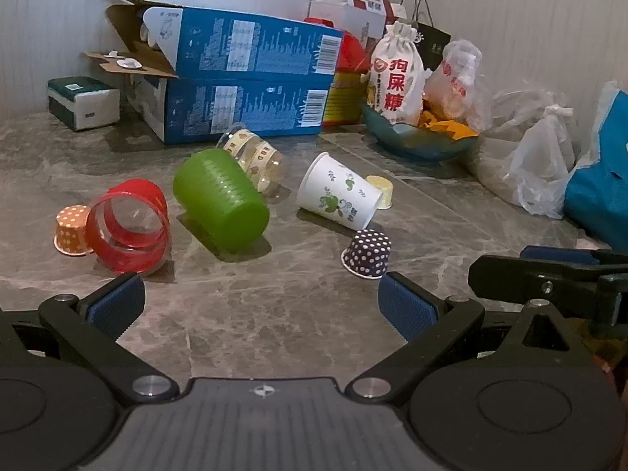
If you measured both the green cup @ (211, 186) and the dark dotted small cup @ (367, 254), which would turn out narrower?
dark dotted small cup
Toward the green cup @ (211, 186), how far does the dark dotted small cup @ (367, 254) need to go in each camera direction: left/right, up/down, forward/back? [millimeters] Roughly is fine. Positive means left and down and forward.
(140, -61, 4)
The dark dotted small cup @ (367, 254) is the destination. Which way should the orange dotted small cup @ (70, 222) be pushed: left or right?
right
